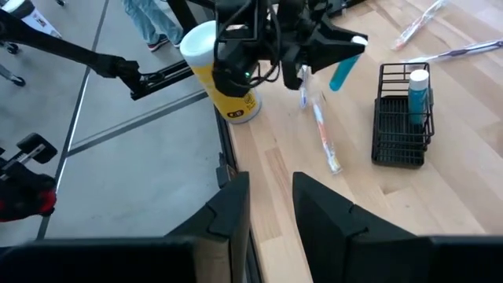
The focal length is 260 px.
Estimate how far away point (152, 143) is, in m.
1.94
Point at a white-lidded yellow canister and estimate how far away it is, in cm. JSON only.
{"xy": [238, 108], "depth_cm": 58.4}
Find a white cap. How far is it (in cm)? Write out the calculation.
Pixel: (418, 82)
Edges: (419, 70), (419, 90)
Size in pixels = 90 - 70 = 20 px
Actual size: about 2.8 cm
Distance from the camera = focal length * actual size / size in pixels = 260 * 2.8 / 20 = 36.4 cm
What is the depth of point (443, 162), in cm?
42.7
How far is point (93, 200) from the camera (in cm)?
181.4
